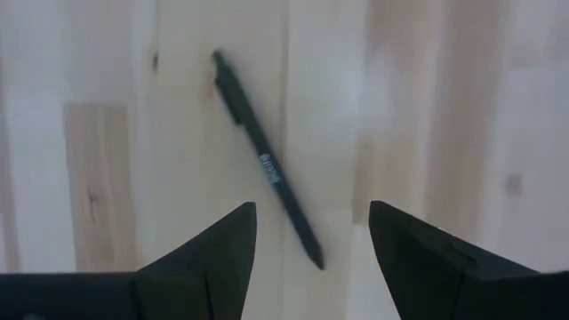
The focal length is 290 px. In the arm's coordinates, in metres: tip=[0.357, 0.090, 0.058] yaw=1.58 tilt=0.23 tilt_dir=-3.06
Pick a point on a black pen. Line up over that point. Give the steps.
Black pen: pixel (232, 92)
Where the gripper would land: (305, 177)
Offset right in the image ≈ -0.044 m
Offset up in the image ≈ 0.050 m
Image right, in the arm's axes = (cos(yaw), sin(yaw)) = (cos(1.58), sin(1.58)) = (-0.009, 1.000)
Image up, in the arm's axes = (-sin(yaw), cos(yaw)) = (-1.000, -0.009)
Move = offset right · image right + offset up · image up = -0.044 · (-0.009, 1.000) + 0.050 · (-1.000, -0.009) = (-0.050, -0.044) m
Target = tip + move = (0.357, 0.090) + (-0.050, -0.044) = (0.307, 0.046) m
Length of the move = √((-0.050)² + (-0.044)²) = 0.067 m
Lined up before moving (within 0.02 m)? 0.067 ≥ 0.02, so no
